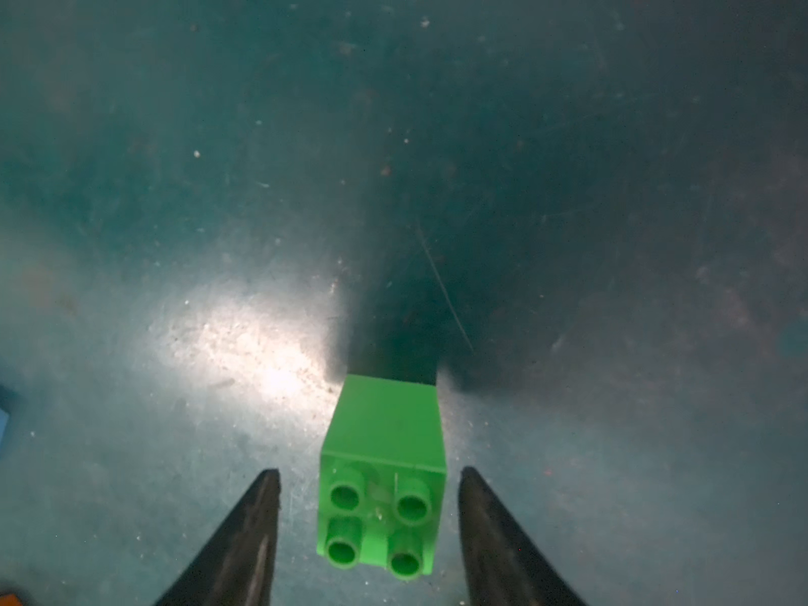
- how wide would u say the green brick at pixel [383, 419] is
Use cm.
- 3.1 centimetres
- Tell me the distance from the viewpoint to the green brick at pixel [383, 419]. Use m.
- 0.096 metres
